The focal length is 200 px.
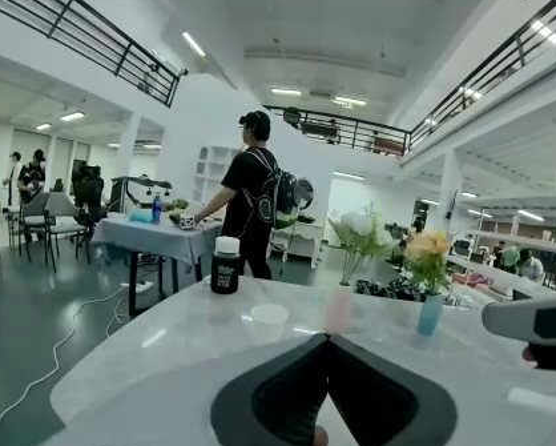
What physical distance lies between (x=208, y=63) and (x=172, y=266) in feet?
19.227

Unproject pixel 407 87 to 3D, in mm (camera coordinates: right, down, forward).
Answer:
(3571, -4154, 4529)

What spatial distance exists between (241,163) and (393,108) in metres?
6.080

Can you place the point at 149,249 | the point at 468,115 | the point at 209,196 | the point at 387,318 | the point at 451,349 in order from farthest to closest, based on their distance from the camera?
the point at 209,196, the point at 468,115, the point at 149,249, the point at 387,318, the point at 451,349

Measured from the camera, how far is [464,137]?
6.557ft

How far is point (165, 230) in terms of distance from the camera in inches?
47.49

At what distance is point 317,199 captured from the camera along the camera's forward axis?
12.279 ft

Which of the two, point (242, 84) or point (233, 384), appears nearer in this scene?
point (233, 384)

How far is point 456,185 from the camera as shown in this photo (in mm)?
2273

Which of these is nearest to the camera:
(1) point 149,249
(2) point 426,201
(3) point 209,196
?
(1) point 149,249

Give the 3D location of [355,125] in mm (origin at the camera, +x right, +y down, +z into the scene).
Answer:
(2006, -2701, 4931)

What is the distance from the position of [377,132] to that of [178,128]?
4.855m

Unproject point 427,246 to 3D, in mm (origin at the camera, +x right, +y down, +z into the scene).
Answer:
(377, 59, 417)

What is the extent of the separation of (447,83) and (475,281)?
15.457 feet

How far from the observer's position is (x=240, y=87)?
5.714 meters

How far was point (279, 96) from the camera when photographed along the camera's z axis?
18.858ft

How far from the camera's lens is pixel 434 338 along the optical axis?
1.251 ft

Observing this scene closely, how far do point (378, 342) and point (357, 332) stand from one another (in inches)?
2.40

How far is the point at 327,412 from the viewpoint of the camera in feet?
0.716

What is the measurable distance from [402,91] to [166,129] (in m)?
6.315

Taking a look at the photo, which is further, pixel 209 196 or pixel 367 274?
pixel 209 196

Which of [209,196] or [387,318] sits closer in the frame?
[387,318]

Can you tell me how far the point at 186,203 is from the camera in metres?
1.790
